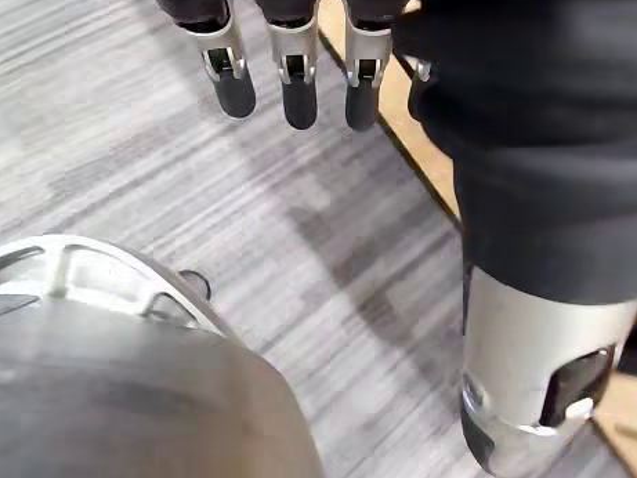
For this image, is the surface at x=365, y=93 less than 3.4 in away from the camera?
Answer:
nope
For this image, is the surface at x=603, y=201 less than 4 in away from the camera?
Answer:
yep
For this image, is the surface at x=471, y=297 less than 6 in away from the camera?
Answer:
yep
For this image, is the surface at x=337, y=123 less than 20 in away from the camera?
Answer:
nope
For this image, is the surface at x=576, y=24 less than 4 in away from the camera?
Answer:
yep
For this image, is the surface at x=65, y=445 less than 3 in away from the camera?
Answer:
nope
